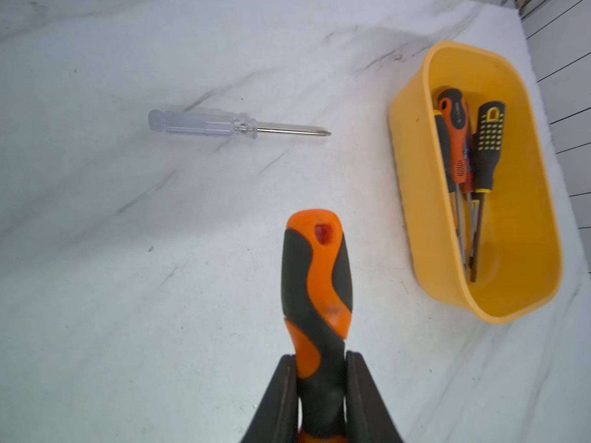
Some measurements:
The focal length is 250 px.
Q: Can you estimate how long the storage box is, in centimeters? Round it.
A: Around 23 cm
Q: Identify whichever of the storage box and the orange-and-black screwdriver lies farther from the camera.
A: The storage box
Q: Check whether the width of the storage box is under 30 cm.
A: Yes
